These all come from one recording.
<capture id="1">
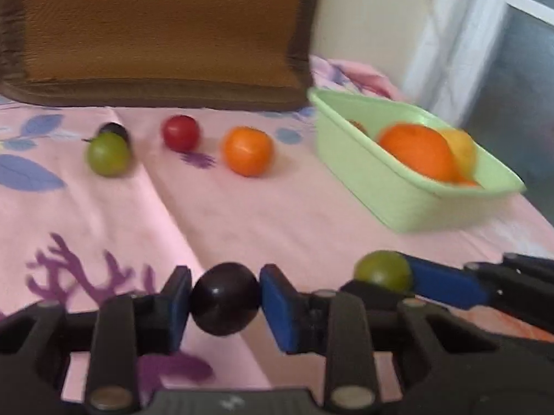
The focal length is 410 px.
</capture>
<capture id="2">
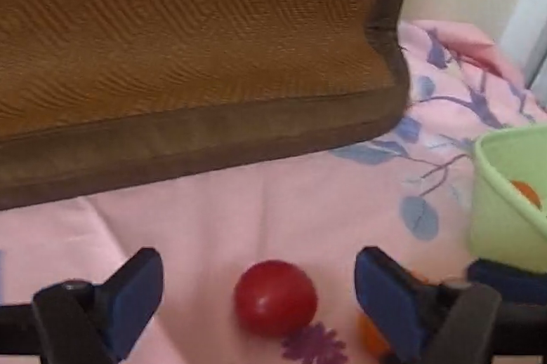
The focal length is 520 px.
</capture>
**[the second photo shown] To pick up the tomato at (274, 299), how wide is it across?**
3.0 cm

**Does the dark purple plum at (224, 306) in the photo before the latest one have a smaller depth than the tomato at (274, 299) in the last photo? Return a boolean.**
true

